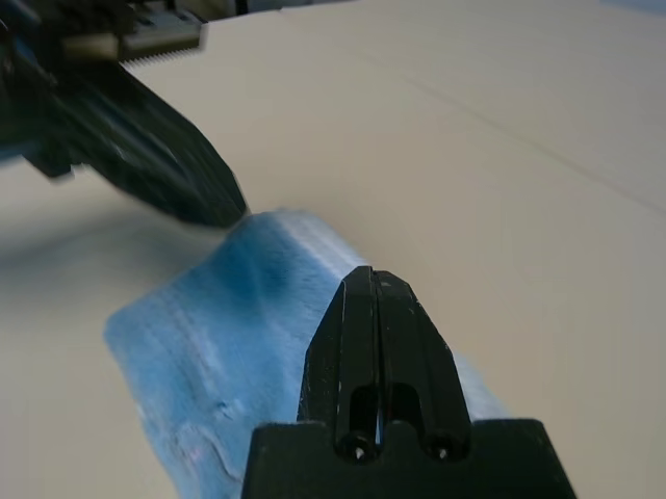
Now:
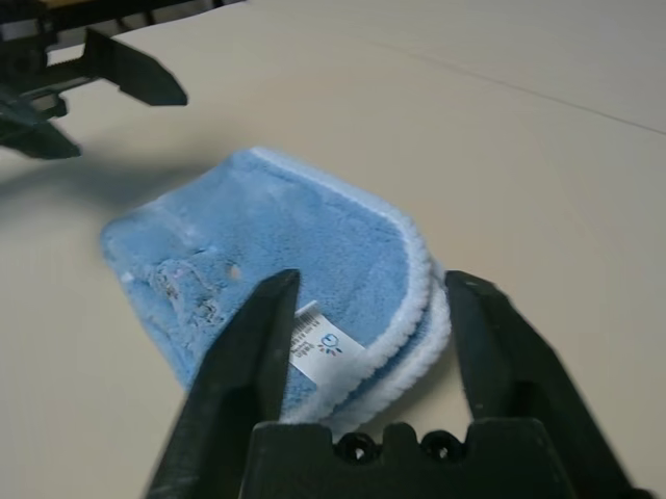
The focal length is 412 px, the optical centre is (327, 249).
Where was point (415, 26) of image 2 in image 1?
[445, 73]
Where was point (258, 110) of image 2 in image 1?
[283, 160]
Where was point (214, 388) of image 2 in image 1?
on the gripper
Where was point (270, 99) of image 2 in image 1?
[295, 146]
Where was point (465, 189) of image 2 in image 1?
[508, 292]
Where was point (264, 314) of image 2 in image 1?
on the gripper
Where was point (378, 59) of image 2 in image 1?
[408, 110]
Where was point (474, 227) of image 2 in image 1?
[520, 344]
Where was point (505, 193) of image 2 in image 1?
[550, 302]
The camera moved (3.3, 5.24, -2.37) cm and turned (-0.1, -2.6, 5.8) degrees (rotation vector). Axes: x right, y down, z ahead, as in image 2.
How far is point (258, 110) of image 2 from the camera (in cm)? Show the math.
Match in image 1: (283, 160)
Lens distortion: small
With the camera's turn undone = (283, 160) rotated by (0.1, 2.6, -5.8) degrees = (293, 164)
Parallax in y = 164 - 110 = 54 px
Pixels from centre = 164 - 249 = -85 px
Depth = (focal length * move down - pixels from centre * move ahead) / parallax = (412 * 5.24 - (-85) * (-2.37)) / 54 = (2158.88 - 201.45) / 54 = 1957.43 / 54 = 36.2 cm
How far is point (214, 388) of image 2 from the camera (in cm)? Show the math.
Match in image 1: it moves with the camera, so can't triangulate
Estimated depth ≈ 7.6 cm
